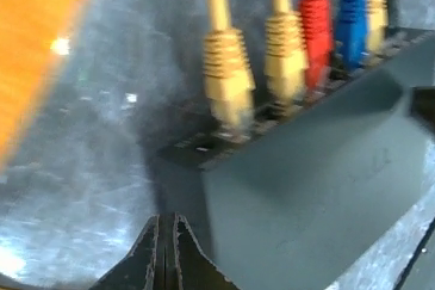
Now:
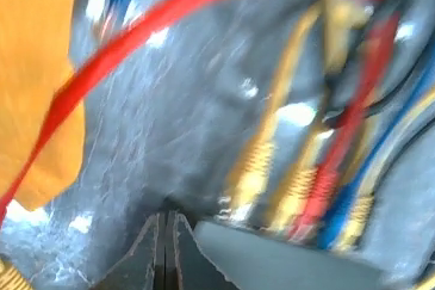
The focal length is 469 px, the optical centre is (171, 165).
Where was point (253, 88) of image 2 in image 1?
hidden
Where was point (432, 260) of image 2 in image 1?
out of view
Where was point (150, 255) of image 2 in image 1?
on the gripper
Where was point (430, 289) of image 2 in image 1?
out of view
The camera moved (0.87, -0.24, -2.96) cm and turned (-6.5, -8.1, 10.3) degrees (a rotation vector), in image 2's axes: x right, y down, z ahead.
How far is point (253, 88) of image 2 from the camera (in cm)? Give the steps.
Match in image 1: hidden, so can't triangulate
Depth by eye ≈ 22.4 cm
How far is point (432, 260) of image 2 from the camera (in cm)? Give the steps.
Match in image 1: out of view, so can't triangulate
Depth by eye ≈ 36.7 cm
